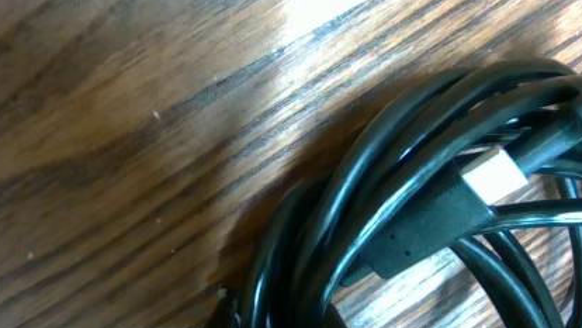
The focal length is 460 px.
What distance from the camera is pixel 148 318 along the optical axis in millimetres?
94

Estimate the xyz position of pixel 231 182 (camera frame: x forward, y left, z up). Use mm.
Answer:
(90, 12, -4)

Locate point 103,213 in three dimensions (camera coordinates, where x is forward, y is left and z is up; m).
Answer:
(0.084, 0.035, -0.009)

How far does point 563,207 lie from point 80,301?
0.306ft

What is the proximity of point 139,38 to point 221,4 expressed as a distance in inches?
0.59

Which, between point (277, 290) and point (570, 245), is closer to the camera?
point (277, 290)

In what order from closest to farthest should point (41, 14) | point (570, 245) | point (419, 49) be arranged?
point (41, 14), point (419, 49), point (570, 245)

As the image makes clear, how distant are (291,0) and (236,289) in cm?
5.9

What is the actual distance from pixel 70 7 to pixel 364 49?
0.05 m

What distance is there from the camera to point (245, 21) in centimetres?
8.0

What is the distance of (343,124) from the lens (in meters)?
0.09

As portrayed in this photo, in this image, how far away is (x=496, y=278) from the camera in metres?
0.09

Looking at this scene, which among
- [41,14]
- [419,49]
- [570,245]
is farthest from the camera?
[570,245]

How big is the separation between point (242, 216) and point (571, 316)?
0.10 meters

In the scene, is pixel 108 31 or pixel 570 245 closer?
pixel 108 31

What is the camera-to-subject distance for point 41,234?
0.270 ft

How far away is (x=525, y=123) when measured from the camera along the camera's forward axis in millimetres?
84

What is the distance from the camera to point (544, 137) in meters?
0.08

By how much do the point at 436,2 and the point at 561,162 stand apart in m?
0.04

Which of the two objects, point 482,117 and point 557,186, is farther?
point 557,186

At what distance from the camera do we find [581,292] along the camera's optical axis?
118 millimetres

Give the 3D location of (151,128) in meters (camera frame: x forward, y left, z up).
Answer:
(0.082, 0.025, 0.006)

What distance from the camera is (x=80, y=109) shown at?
0.08 meters
